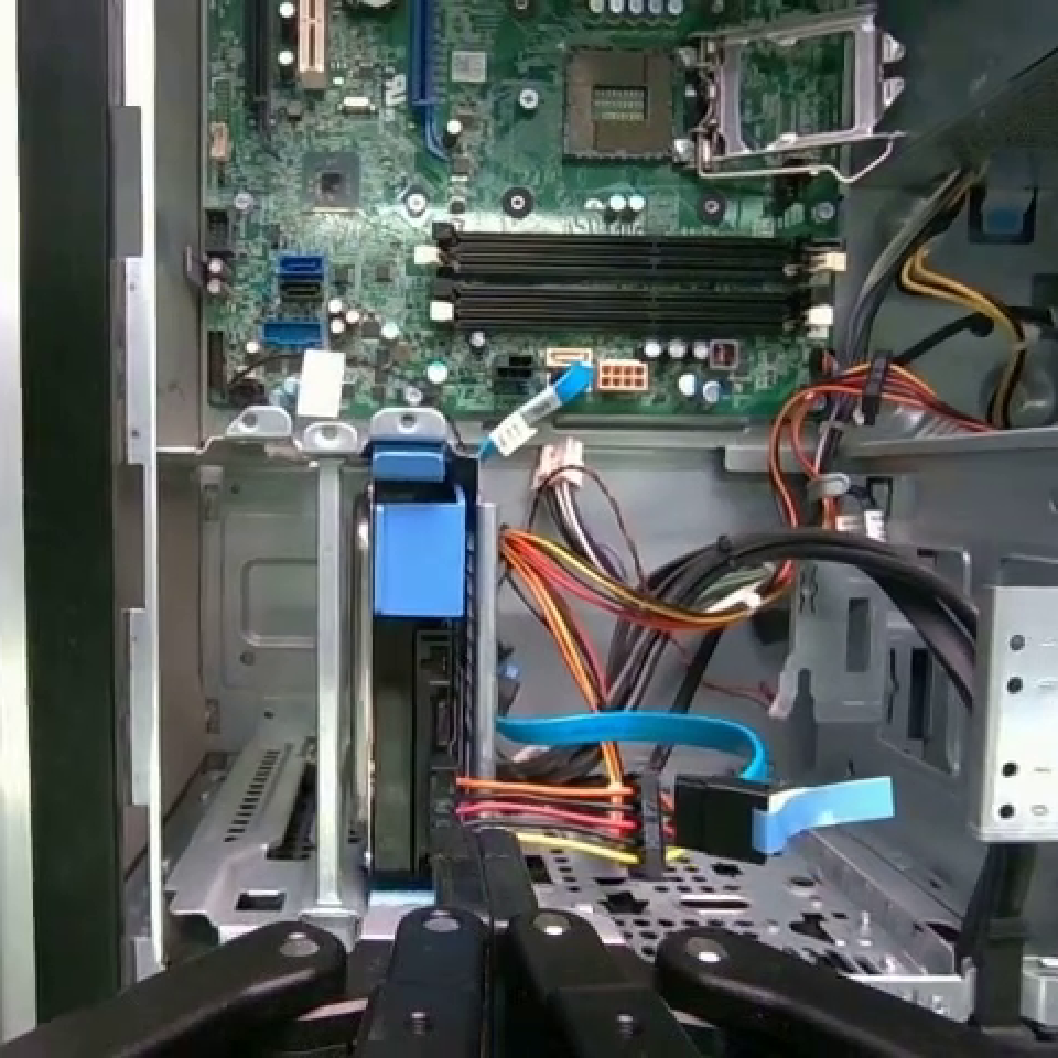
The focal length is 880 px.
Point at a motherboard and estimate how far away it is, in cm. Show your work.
Pixel: (459, 197)
Edges: (206, 210), (838, 210)
Size in pixels = 838 − 206 = 632 px
Physical size ≈ 24.2 cm
Distance = focal length × physical size ÷ size in pixels = 880 × 24.2 ÷ 632 = 33.7 cm
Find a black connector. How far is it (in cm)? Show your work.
Pixel: (715, 805)
Edges: (673, 817), (752, 820)
Size in pixels = √((752 − 673)² + (820 − 817)²) = 79 px
Physical size ≈ 1.4 cm
Distance = focal length × physical size ÷ size in pixels = 880 × 1.4 ÷ 79 = 15.6 cm
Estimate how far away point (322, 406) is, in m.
0.28
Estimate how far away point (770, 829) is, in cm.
15.4
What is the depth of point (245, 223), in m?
0.33
